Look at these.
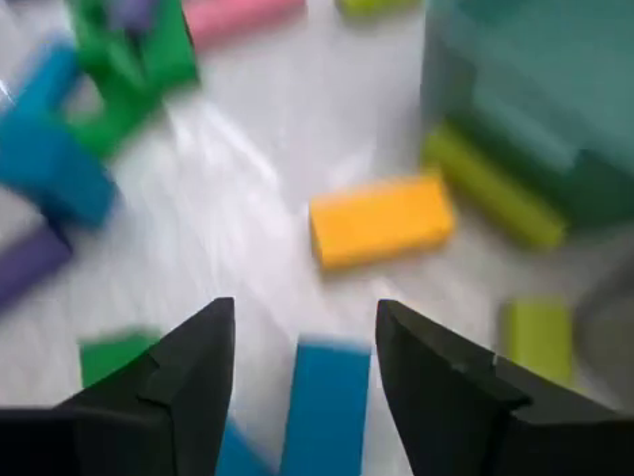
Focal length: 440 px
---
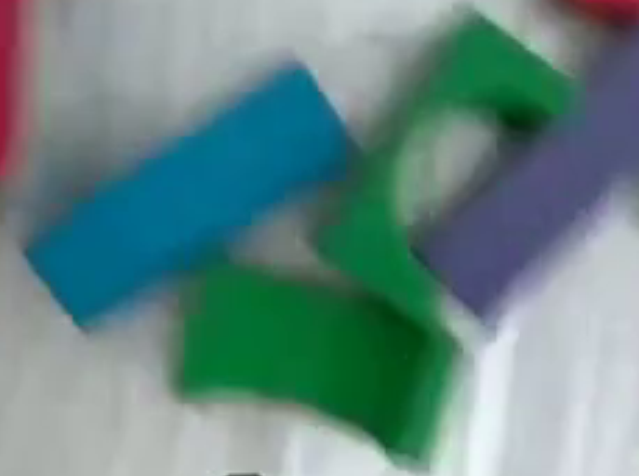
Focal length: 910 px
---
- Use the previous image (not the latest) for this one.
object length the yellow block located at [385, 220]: 2.5 inches
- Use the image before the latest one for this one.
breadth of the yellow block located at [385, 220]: 1.4 inches
